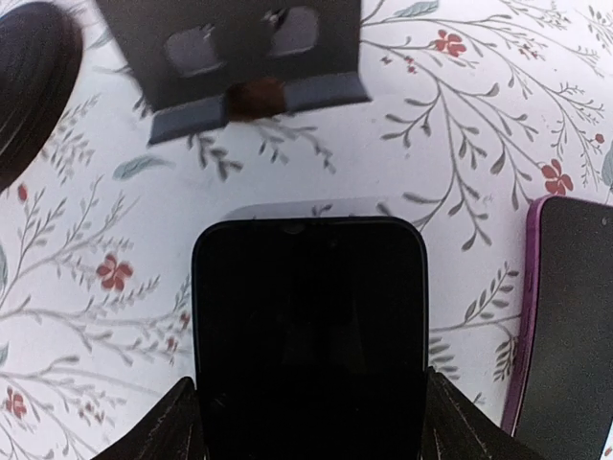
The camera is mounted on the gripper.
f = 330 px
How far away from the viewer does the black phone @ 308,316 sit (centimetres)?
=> 9.3 centimetres
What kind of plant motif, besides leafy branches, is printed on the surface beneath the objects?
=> Flowers
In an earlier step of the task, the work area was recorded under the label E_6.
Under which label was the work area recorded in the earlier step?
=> Label E_6
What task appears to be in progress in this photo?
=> Gripping a flat black object
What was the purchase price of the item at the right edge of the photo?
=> The photo cannot show that
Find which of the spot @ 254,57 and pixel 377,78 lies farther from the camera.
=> pixel 377,78
